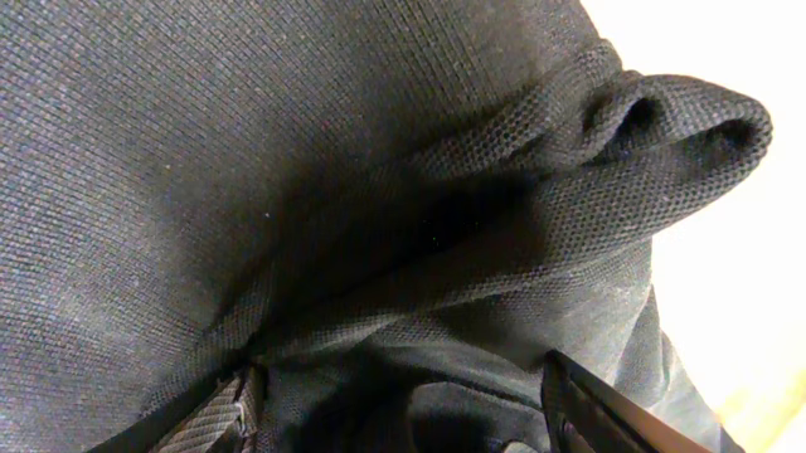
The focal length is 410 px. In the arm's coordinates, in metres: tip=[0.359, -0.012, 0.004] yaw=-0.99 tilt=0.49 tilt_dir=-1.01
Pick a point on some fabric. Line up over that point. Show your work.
Fabric: pixel (345, 190)
Spot straight below the gripper: (393, 363)
Gap right in the image: about -0.006 m
Gap up in the image: about 0.042 m
Image right, in the arm's axes = (cos(yaw), sin(yaw)) = (cos(-0.99), sin(-0.99)) = (0.549, -0.836)
Image up, in the arm's axes = (-sin(yaw), cos(yaw)) = (0.836, 0.549)
Move = gap right * image right + gap up * image up = -0.006 * (0.549, -0.836) + 0.042 * (0.836, 0.549) = (0.032, 0.028) m
New position = tip + move = (0.359, -0.012) + (0.032, 0.028) = (0.391, 0.016) m
Length of the move = sqrt(0.032^2 + 0.028^2) = 0.043 m
Already lined up (within 0.02 m)? 0.043 >= 0.02, so no
